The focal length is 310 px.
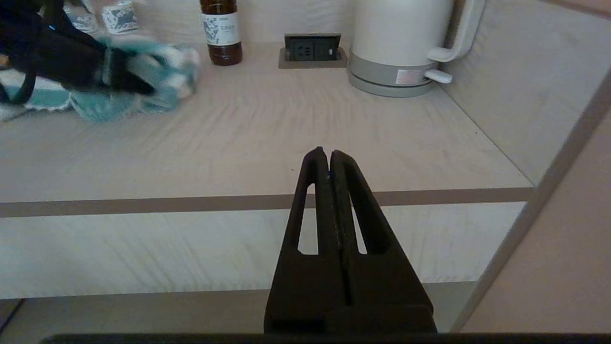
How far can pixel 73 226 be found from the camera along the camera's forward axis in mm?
273

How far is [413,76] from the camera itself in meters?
0.427

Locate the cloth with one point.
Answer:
(167, 95)
